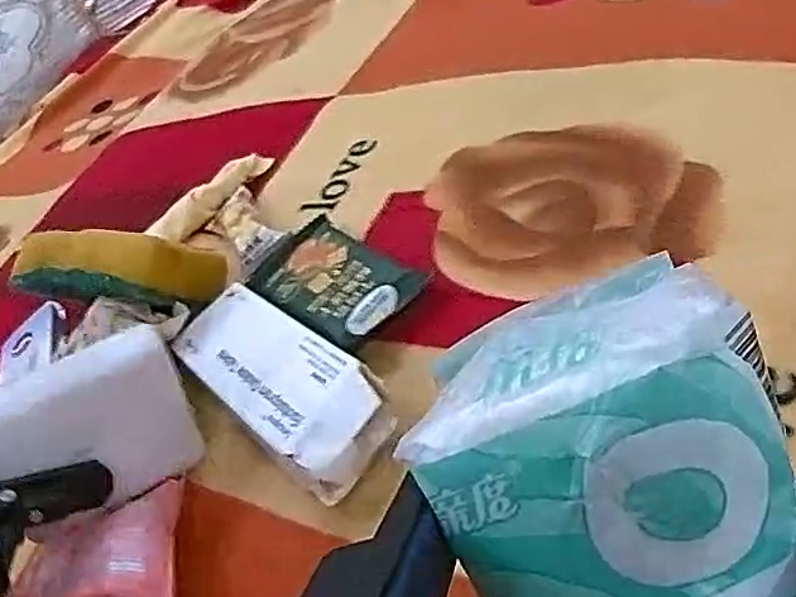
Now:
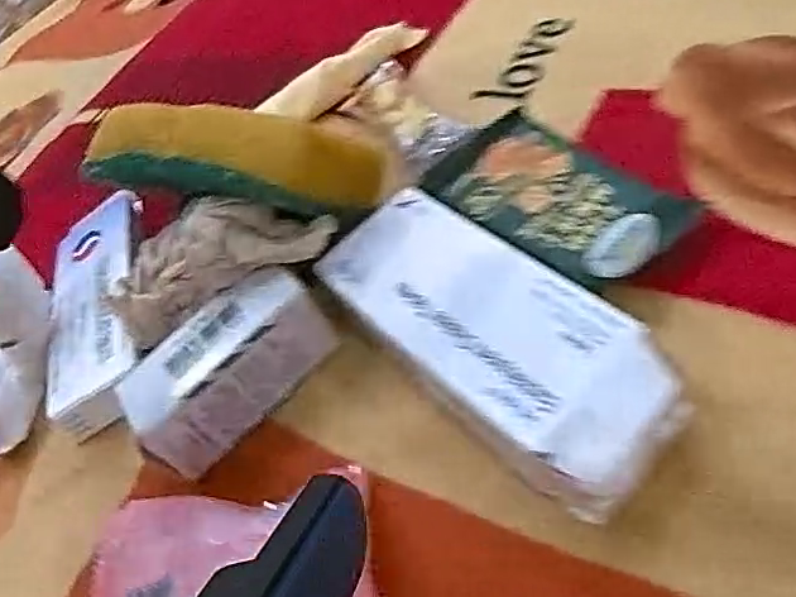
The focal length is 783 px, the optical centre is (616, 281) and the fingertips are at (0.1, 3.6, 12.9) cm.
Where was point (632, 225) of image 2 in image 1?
[378, 295]
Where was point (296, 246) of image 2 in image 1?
[163, 329]
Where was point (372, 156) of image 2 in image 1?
[217, 261]
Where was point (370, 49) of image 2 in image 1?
[229, 178]
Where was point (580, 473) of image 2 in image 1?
[313, 467]
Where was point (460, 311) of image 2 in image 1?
[253, 365]
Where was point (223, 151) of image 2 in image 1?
[105, 262]
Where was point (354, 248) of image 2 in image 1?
[196, 328]
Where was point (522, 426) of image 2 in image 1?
[281, 439]
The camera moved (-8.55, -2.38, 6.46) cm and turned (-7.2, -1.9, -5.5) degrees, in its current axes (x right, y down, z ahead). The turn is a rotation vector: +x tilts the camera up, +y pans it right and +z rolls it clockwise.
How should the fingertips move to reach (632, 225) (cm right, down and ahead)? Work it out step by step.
Match in image 1: (378, 295)
Lens distortion: small
Without the rotation = (378, 295) rotated by (7.2, 1.9, 5.5) degrees = (409, 175)
Disparity in x = 409 - 632 = -223 px
Pixels from centre = 409 - 616 = -207 px
Depth = (focal length × move right - pixels from centre × move ahead) / disparity = (783 × (-8.55) - (-207) × 6.46) / (-223) = (-6694.65 - (-1337.22)) / (-223) = -5357.43 / (-223) = 24.0 cm
Right of the camera = (x - centre x) × depth / focal length = (632 - 616) × 24.0 / 783 = 0.5 cm
Down from the camera = (y - centre y) × depth / focal length = (225 - 281) × 24.0 / 783 = -1.7 cm
Offset = (right, down, depth) - fingertips = (0.5, -1.7, 24.0) - (0.1, 3.6, 12.9) = (0.4, -5.3, 11.1) cm
If I closed now, would that point be between the fingertips? no
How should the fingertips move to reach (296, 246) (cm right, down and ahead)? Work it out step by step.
Match in image 1: (163, 329)
Lens distortion: too large to triangulate
Estimated depth ≈ 22.5 cm
Right of the camera ≈ -9.8 cm
Down from the camera ≈ -1.1 cm
Offset = (right, down, depth) - fingertips = (-9.8, -1.1, 22.5) - (0.1, 3.6, 12.9) = (-9.9, -4.7, 9.6) cm
If I closed now, would that point be between the fingertips? no
